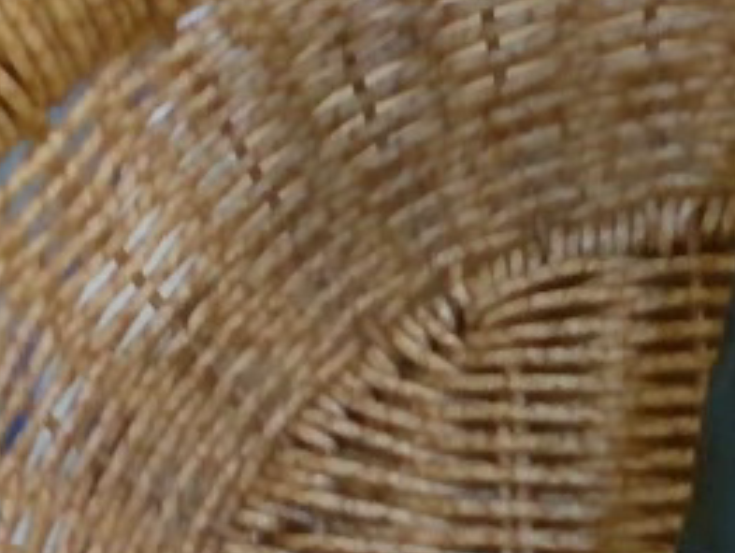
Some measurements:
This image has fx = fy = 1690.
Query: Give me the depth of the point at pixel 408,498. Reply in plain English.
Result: The depth of the point at pixel 408,498 is 24.6 centimetres.
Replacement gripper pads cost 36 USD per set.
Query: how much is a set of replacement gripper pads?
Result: 36 USD per set
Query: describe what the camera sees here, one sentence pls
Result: A blurry close-up of tan-brown woven wickerwork with a curved braided ridge running across it and a dark patch at the right edge.
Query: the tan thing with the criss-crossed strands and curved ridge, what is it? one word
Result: Basket
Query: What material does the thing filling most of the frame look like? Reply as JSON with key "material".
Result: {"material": "wicker"}
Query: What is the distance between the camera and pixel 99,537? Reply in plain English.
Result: The z-distance from the camera to pixel 99,537 is 24.0 centimetres.
